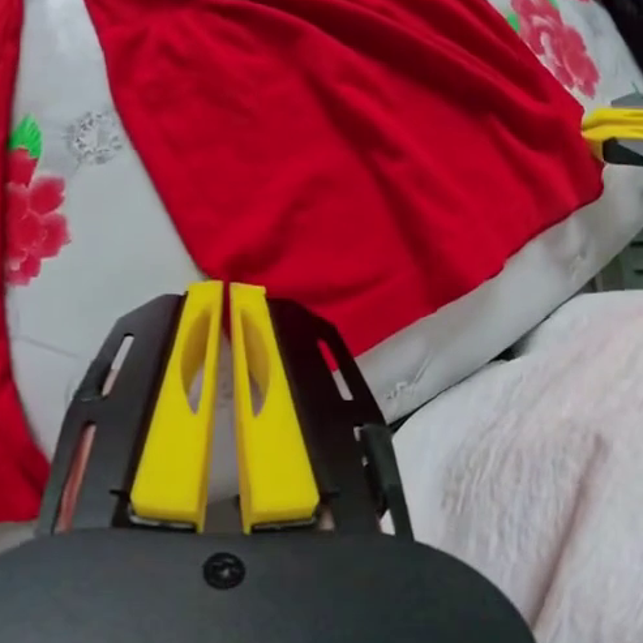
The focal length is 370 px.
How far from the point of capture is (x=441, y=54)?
0.203 metres

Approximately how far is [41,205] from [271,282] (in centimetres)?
13.5

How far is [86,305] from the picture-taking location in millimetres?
162

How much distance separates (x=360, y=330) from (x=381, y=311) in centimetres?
1.7

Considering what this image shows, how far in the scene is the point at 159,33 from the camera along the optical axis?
0.160m

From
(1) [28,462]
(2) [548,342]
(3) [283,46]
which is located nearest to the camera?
(1) [28,462]

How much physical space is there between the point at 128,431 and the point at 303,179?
161 millimetres

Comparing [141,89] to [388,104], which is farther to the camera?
[388,104]

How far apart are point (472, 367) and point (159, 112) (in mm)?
260

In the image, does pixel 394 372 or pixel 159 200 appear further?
pixel 394 372

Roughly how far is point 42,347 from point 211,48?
0.196 meters

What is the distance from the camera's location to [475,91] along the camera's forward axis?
0.219 meters

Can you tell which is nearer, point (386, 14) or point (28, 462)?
point (28, 462)

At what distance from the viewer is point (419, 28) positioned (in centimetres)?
20.7

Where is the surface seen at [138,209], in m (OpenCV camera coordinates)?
(-0.094, -0.058, 0.168)

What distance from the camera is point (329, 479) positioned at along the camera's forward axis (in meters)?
0.071

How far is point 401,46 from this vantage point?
199 millimetres

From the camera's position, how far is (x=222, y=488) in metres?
0.199

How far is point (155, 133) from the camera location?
16.3cm

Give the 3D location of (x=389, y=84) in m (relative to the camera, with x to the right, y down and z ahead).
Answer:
(0.050, -0.147, 0.204)

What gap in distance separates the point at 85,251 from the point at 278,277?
104 mm

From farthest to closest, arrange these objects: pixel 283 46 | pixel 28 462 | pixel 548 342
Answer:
pixel 548 342 > pixel 283 46 > pixel 28 462

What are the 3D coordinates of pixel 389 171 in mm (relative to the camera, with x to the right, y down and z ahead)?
(42, -85, 202)
